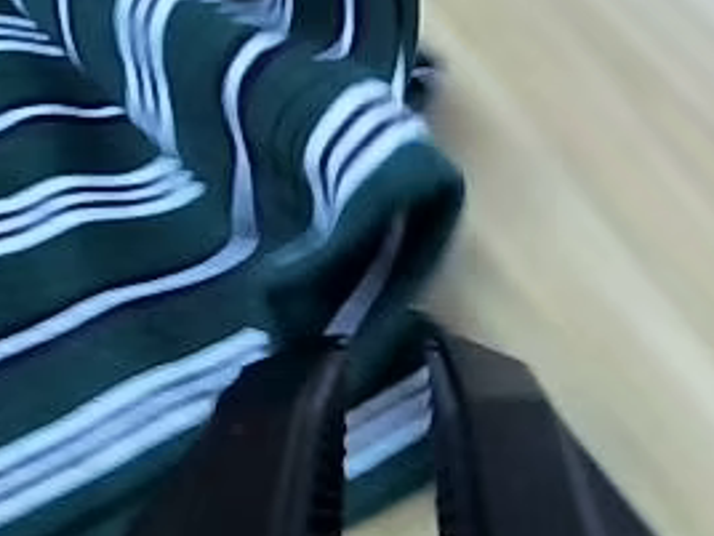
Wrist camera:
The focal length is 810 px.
Prompt: how far is it the spot at pixel x=691, y=449 to the spot at pixel x=390, y=409
In inches, please. Round it. Just the number.
Response: 2

Prompt: distance from camera to the spot at pixel x=214, y=73? In inches, please. Round it. Just the number.
Response: 6

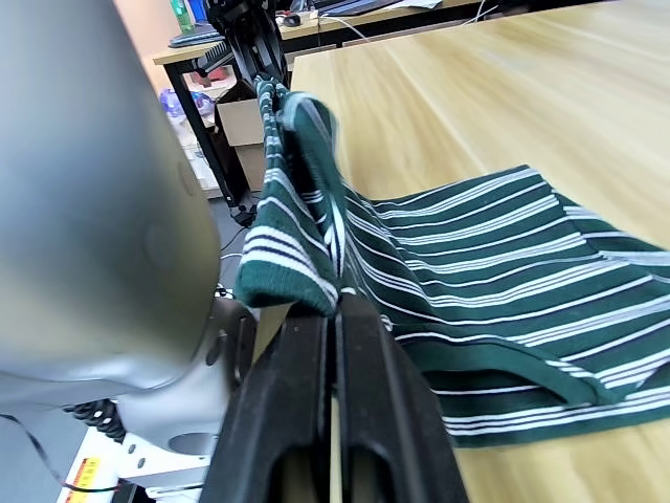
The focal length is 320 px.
Prompt: how far is it the spot at pixel x=73, y=127 to the spot at pixel x=315, y=391
In inches, please. Round it. Just the number.
Response: 5

Prompt: distance from camera to the spot at pixel x=259, y=272? In inches, please. Round it. Just the number.
Response: 3

